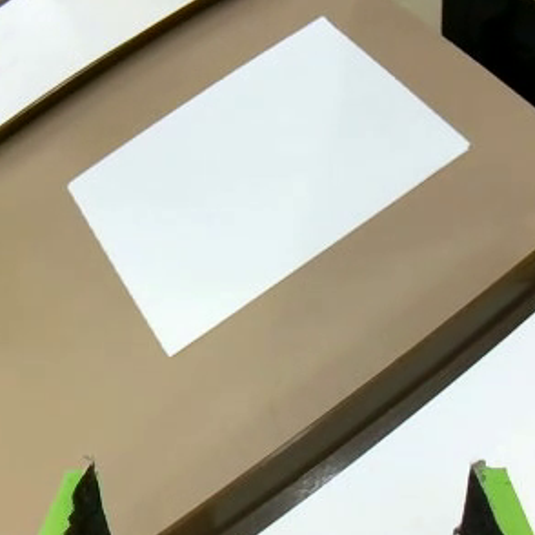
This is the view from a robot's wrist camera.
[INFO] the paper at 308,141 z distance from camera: 0.554 meters
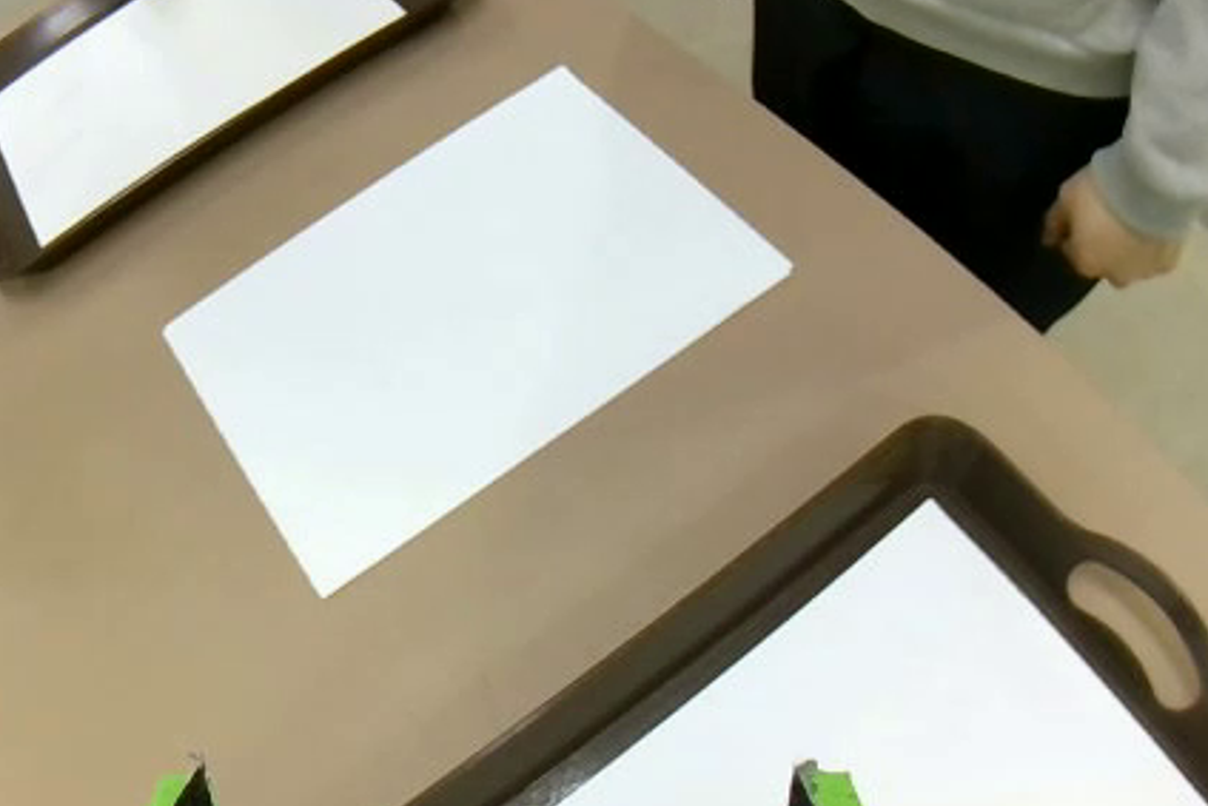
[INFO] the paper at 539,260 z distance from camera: 0.554 meters
